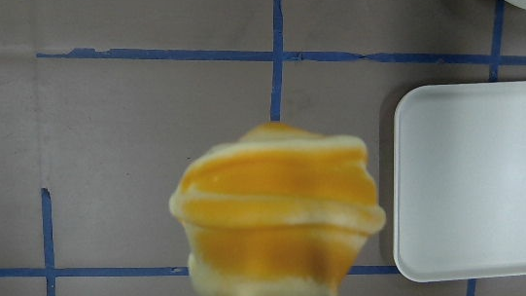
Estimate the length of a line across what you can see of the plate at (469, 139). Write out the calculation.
True size ≈ 22.0 cm
Edges: (468, 84), (468, 277)
Size in the image = 277 - 84 = 193 px
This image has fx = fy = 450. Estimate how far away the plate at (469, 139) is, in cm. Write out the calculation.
Depth = focal length × true size / size in the image = 450 × 22.0 / 193 = 51.3 cm
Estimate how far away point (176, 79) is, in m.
0.466
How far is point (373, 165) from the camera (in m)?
0.494
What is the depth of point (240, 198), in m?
0.139
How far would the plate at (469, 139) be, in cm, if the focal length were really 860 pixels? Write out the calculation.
Depth = focal length × true size / size in the image = 860 × 22.0 / 193 = 98.0 cm
